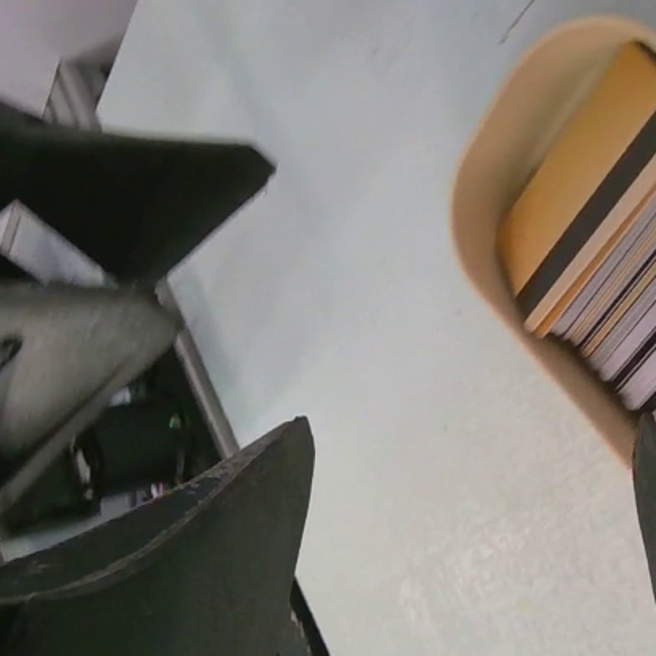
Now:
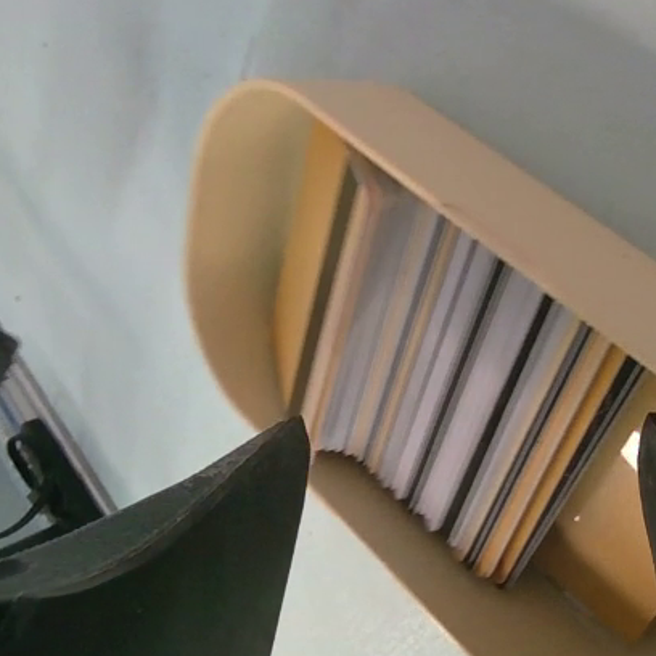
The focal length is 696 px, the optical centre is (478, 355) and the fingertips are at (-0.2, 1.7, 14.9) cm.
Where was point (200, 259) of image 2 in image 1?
[473, 159]
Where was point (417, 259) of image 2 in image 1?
out of view
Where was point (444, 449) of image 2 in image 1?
out of view
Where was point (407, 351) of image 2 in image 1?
out of view
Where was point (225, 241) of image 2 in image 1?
[496, 149]
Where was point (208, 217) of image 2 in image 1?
[493, 124]
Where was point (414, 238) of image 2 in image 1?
out of view
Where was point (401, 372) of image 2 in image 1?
[646, 275]
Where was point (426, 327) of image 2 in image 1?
out of view
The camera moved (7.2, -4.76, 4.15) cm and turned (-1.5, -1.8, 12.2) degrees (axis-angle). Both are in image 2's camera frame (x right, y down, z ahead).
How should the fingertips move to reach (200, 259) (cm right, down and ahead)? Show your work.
In image 1: (473, 159)
Lens distortion: small
With the camera's turn undone = (473, 159) rotated by (1.5, 1.8, -12.2) degrees = (451, 143)
Parallax in x = 451 - 200 = 251 px
Pixels from centre = 451 - 478 = -27 px
Depth = (focal length * move right - pixels from centre * move ahead) / parallax = (696 * 7.2 - (-27) * 4.15) / 251 = (5011.2 - (-112.05)) / 251 = 5123.25 / 251 = 20.4 cm
Right of the camera = (x - centre x) * depth / focal length = (200 - 478) * 20.4 / 696 = -8.1 cm
Down from the camera = (y - centre y) * depth / focal length = (259 - 355) * 20.4 / 696 = -2.8 cm
Offset = (right, down, depth) - fingertips = (-8.1, -2.8, 20.4) - (-0.2, 1.7, 14.9) = (-7.9, -4.5, 5.5) cm
If I closed now, would that point be between the fingertips? no
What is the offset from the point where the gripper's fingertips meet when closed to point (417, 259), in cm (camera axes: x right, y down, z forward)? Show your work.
In image 1: out of view, so can't triangulate
Depth: about 15.4 cm
Right of the camera = (x - centre x) * depth / focal length = (417 - 478) * 15.4 / 696 = -1.3 cm
Down from the camera = (y - centre y) * depth / focal length = (259 - 355) * 15.4 / 696 = -2.1 cm
Offset = (right, down, depth) - fingertips = (-1.3, -2.1, 15.4) - (-0.2, 1.7, 14.9) = (-1.1, -3.8, 0.5) cm
If I closed now, would that point be between the fingertips? no
